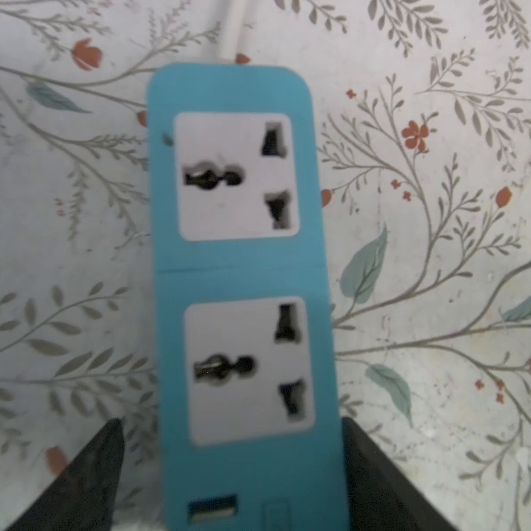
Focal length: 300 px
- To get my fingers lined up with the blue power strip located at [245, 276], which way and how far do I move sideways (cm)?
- 0.5 centimetres to the right
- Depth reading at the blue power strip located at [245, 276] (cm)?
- 7.8 centimetres
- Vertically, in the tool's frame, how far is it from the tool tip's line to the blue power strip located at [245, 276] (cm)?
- 5.0 centimetres up
